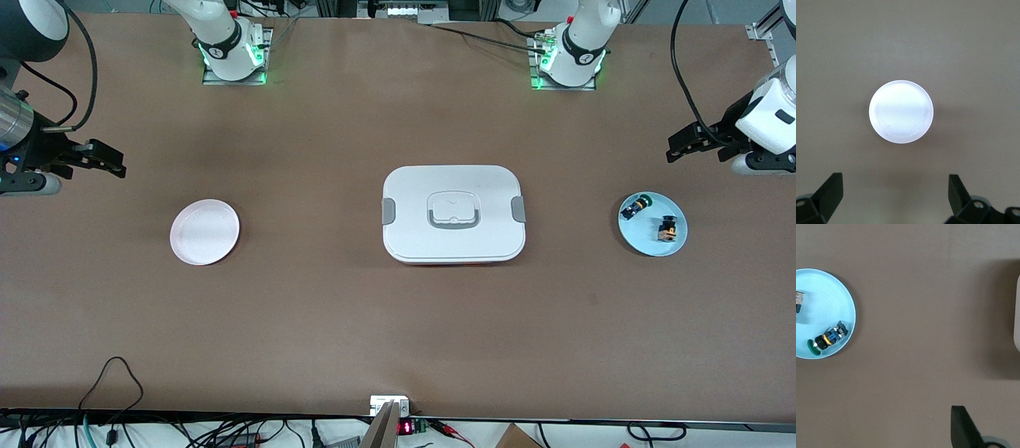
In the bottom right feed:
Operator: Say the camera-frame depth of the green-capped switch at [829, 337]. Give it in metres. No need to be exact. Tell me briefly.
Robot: About 0.52 m from the camera.
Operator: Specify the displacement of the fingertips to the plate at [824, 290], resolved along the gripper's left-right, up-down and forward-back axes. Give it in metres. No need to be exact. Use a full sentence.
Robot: The move is 0.13 m left, 0.07 m up and 0.38 m forward.
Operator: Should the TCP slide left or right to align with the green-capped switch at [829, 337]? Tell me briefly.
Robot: Hmm, left.
